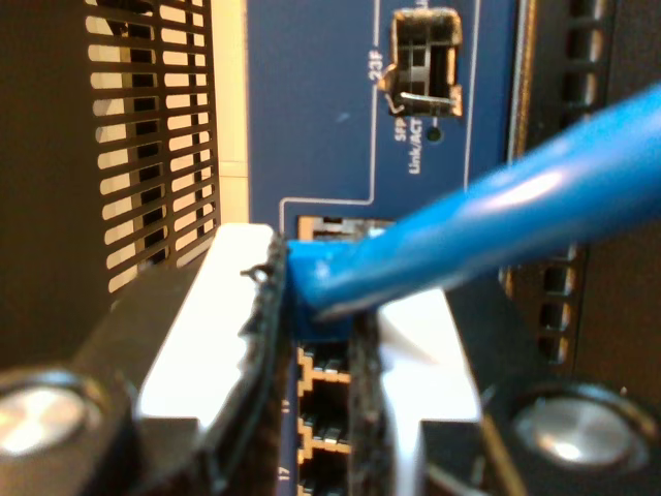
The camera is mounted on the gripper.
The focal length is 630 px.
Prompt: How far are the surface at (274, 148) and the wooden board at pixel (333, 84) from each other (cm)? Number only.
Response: Not in the image.

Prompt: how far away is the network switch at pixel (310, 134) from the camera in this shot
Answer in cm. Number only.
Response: 10.6

